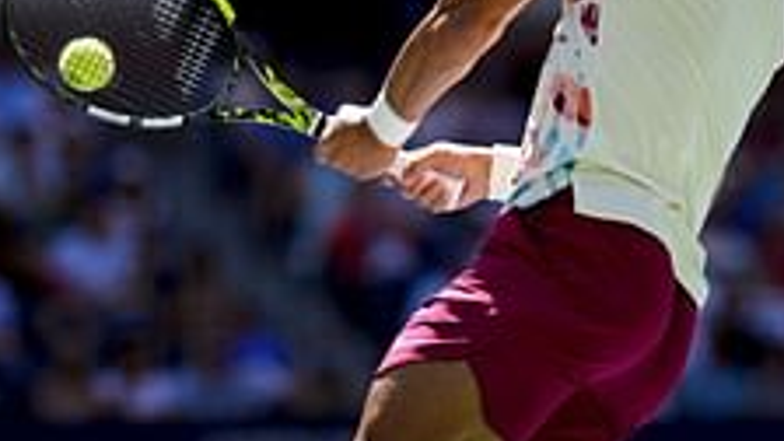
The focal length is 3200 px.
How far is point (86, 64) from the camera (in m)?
5.770
